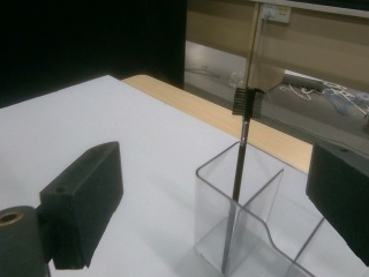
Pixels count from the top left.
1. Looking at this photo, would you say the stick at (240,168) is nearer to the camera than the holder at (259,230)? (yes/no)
no
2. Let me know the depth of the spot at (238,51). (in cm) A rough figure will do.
166 centimetres
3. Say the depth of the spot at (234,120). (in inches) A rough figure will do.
18 inches
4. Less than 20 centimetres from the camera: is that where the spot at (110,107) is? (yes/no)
no
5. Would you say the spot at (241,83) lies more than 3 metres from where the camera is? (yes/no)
no
